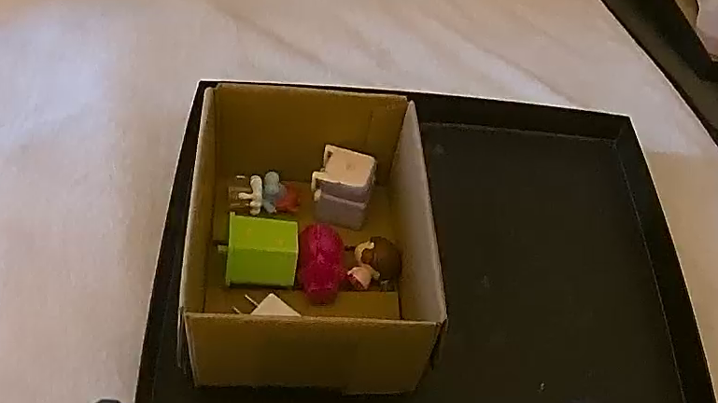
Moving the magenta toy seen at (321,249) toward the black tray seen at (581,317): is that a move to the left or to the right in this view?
Right
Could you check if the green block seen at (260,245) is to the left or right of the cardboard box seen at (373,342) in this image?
Left
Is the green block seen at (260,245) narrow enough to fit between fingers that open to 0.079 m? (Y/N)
Y
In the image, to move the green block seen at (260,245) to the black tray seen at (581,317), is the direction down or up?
Down
